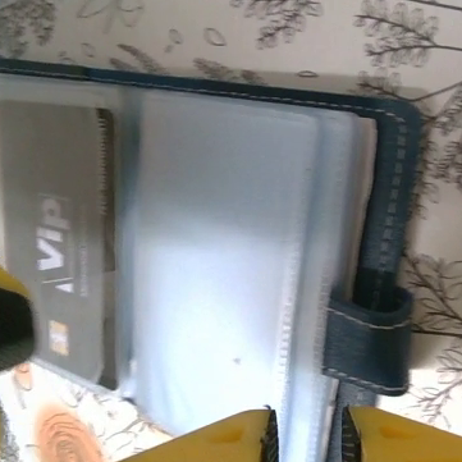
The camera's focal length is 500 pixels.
Q: what in-plane offset gets the end effector aligned with the closing strap seen at x=367, y=337 in the wrist cam view
Reply in plain English.
A: Translate 0.013m right and 0.007m up.
Q: How far are the fingers' ends from the grey card seen at x=58, y=266? Reply in plain English.
A: roughly 0.107m
Q: Tell me how far the end effector's fingertips are from the open card holder seen at x=224, y=279. Reply in plain English.
A: Around 0.048m, I'd say.
